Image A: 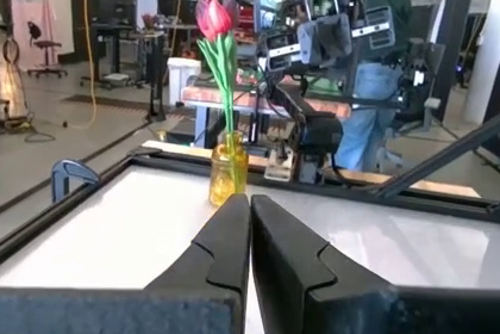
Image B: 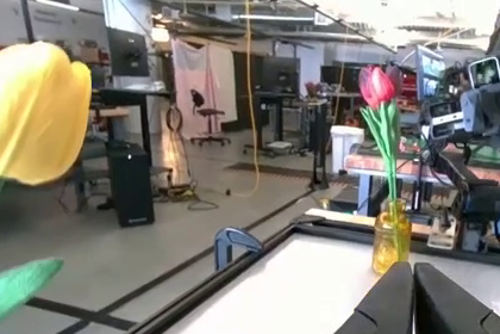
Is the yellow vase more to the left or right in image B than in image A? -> right
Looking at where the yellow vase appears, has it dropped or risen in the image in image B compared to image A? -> dropped
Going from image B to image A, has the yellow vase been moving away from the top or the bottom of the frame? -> the bottom
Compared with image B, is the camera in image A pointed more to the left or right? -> right
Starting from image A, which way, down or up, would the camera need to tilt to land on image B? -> up
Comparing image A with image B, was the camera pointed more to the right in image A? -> yes
